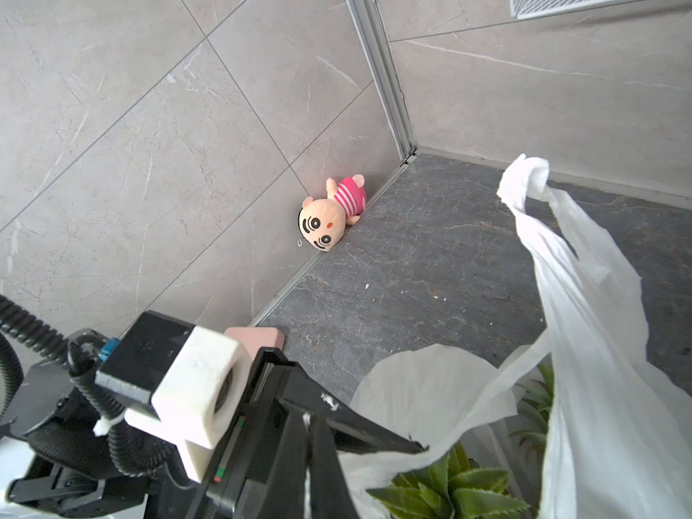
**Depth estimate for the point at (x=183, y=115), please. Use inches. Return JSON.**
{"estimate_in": 18.7}

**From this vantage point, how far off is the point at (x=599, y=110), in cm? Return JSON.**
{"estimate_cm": 43.5}

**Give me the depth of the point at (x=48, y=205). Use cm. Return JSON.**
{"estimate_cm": 41.2}

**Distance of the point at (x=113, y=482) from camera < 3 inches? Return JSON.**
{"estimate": false}

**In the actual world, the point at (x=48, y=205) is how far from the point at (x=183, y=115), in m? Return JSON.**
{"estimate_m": 0.255}

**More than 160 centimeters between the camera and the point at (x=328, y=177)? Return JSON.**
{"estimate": false}

